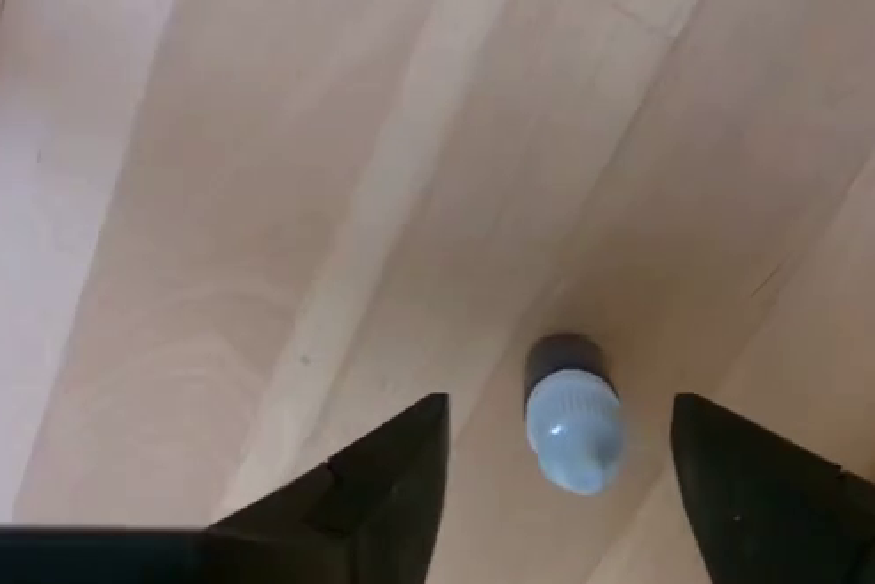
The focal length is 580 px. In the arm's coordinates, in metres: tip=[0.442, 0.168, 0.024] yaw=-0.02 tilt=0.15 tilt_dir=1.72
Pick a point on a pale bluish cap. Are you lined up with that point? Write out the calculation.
Pale bluish cap: at (570, 419)
Spot straight below the gripper: (553, 422)
Offset right in the picture ≈ 0.003 m
Offset up in the picture ≈ 0.005 m
Picture right, in the arm's axes = (cos(yaw), sin(yaw)) = (cos(-0.02), sin(-0.02)) = (1.000, -0.020)
Picture up, in the arm's axes = (-sin(yaw), cos(yaw)) = (0.020, 1.000)
Move = offset right · picture right + offset up · picture up = 0.003 · (1.000, -0.020) + 0.005 · (0.020, 1.000) = (0.003, 0.005) m
Goal = tip + move = (0.442, 0.168) + (0.003, 0.005) = (0.445, 0.173) m
Length of the move = √(0.003² + 0.005²) = 0.006 m
Lined up (within 0.02 m)? 0.006 < 0.02, so yes
